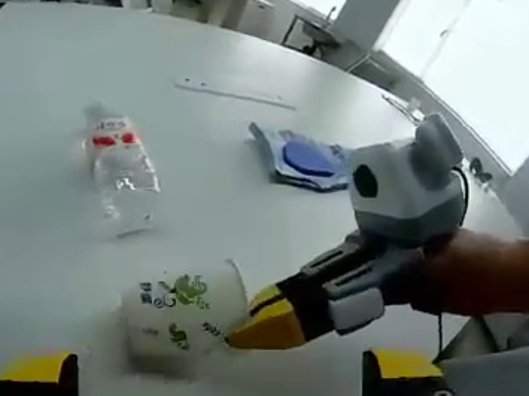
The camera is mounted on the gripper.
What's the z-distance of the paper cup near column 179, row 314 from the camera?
19.1 centimeters.
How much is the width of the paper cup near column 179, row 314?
Around 8.0 centimeters across.
